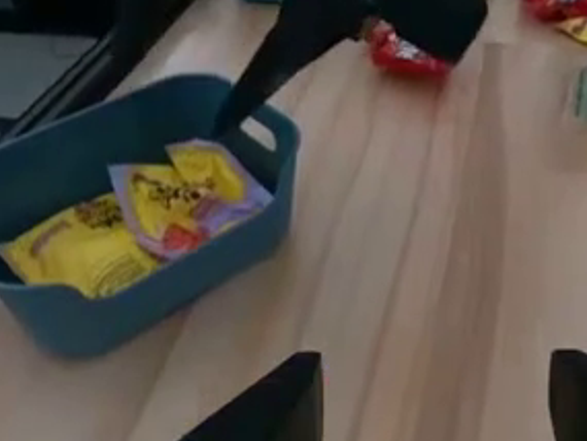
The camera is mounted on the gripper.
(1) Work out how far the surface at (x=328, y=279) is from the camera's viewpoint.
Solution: Roughly 33.3 cm.
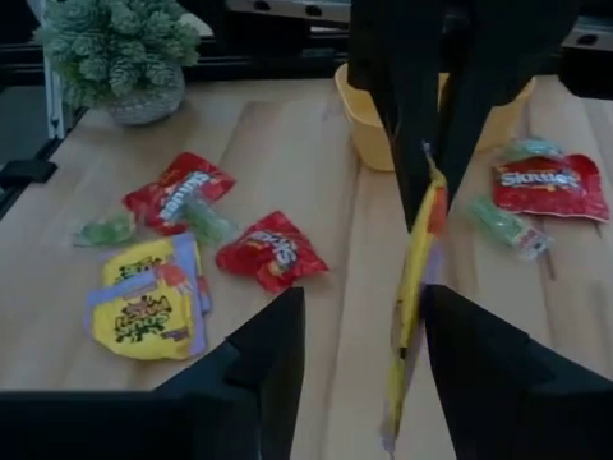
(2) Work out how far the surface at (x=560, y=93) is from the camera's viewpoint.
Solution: Roughly 41.0 cm.
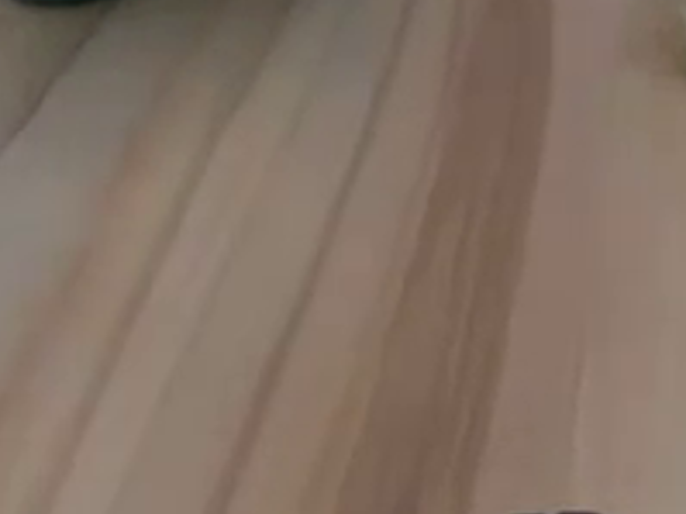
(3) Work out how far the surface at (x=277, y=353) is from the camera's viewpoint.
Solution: Roughly 26.1 cm.
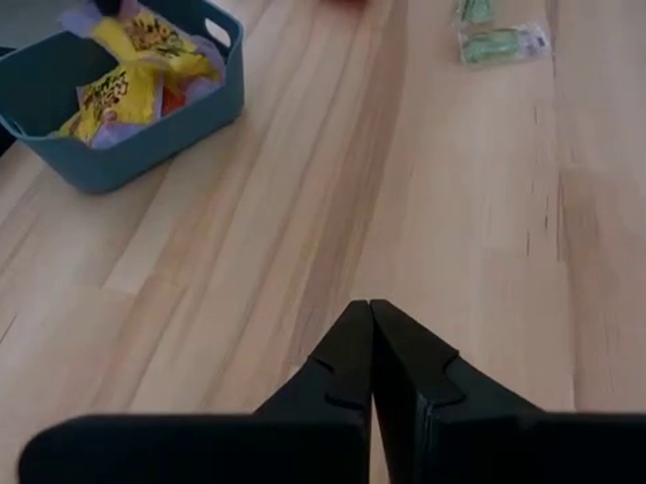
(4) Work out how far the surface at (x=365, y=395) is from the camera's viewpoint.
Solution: Roughly 6.3 cm.
